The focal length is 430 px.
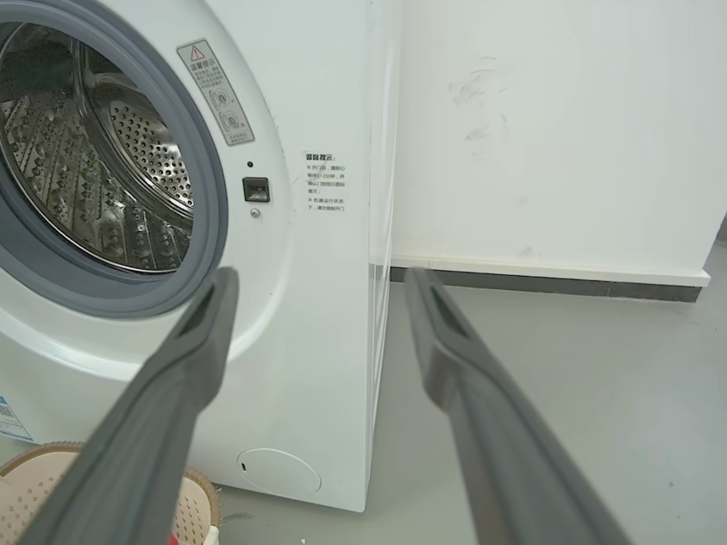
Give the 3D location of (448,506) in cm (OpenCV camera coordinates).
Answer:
(12.0, 33.5, 63.4)

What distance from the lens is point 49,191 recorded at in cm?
63.7

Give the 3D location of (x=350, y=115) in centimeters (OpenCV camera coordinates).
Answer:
(-1.0, -11.3, 29.9)

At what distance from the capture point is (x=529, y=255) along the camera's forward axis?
101.8 cm

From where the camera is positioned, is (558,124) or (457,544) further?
(558,124)

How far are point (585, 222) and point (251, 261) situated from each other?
0.810 metres

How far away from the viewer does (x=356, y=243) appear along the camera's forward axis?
35.6 cm

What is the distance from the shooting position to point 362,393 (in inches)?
18.06

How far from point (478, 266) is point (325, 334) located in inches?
27.43

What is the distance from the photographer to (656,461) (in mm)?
707

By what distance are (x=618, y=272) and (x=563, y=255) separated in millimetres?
123

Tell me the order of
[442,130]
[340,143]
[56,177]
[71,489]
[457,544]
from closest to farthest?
[71,489]
[340,143]
[457,544]
[56,177]
[442,130]

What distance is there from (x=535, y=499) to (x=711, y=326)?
1.163 meters

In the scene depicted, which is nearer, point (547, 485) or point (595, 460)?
point (547, 485)

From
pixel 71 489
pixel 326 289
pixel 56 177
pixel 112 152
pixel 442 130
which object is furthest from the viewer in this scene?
pixel 442 130

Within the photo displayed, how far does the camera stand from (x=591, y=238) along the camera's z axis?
38.44 inches

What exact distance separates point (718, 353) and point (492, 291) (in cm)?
44.3

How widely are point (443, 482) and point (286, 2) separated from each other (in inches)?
25.82

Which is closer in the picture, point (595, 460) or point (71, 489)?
point (71, 489)

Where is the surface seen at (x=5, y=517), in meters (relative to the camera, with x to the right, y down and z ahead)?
(-0.446, 0.309, 0.479)

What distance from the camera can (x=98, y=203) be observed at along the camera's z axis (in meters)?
0.720

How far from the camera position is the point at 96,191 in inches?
28.56

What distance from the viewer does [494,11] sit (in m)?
0.768
